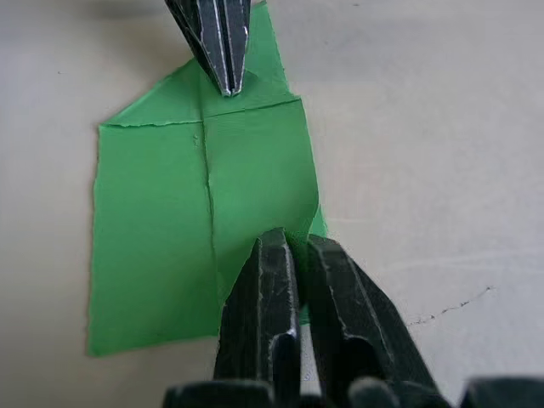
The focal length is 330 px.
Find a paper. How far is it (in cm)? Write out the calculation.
Location: (202, 170)
Endpoints: (94, 195), (311, 156)
Apparent size = √((311 - 94)² + (195 - 156)²) = 220 px
Physical size ≈ 7.4 cm
Depth = focal length · physical size / apparent size = 330 · 7.4 / 220 = 11.1 cm
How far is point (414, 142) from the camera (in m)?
0.129
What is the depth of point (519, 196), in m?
0.123
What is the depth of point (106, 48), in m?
0.136
